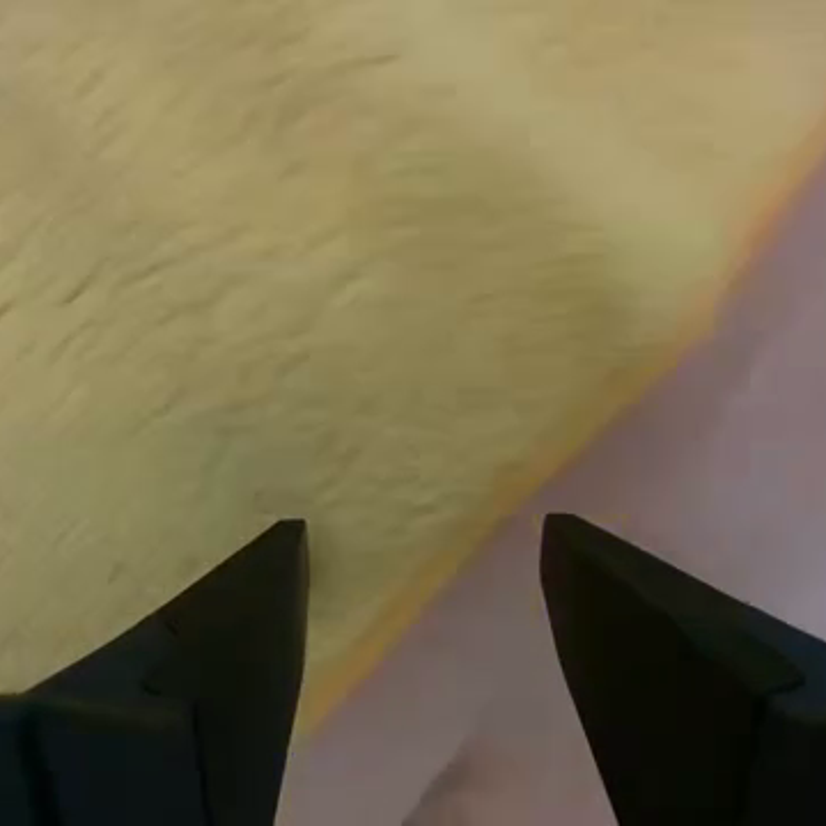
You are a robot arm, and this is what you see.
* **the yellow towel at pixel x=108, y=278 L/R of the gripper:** Left.
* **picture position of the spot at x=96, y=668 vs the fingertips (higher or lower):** Lower.
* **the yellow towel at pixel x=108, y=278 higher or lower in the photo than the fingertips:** Higher.
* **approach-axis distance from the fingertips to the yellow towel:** 7 mm.
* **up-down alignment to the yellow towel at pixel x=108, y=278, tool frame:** 39 mm up.
